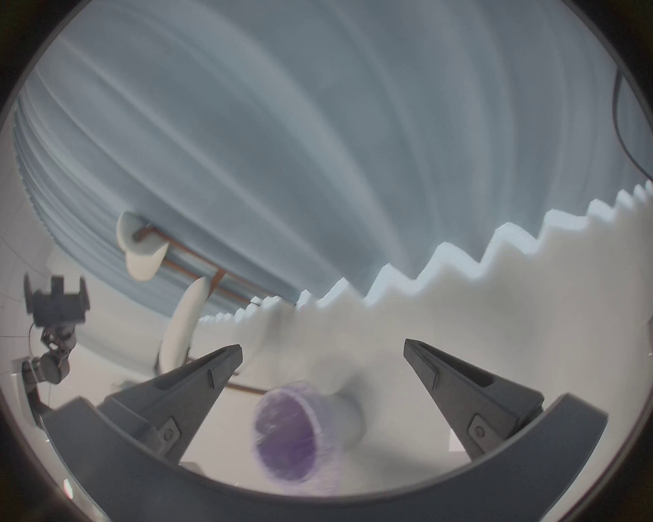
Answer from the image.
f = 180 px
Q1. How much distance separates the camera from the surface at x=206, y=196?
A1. about 38 cm

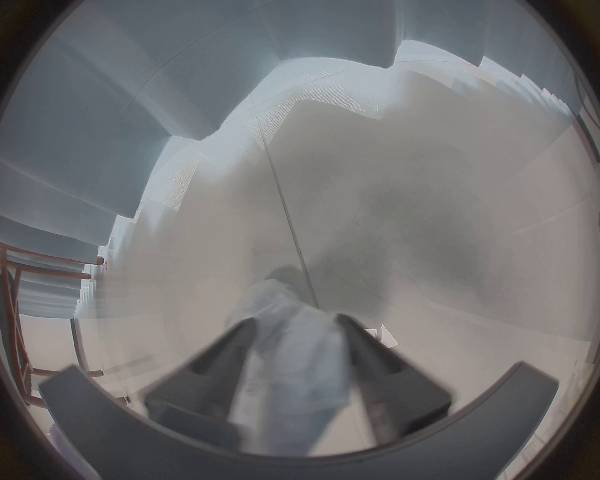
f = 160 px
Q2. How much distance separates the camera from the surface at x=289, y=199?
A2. about 14 cm

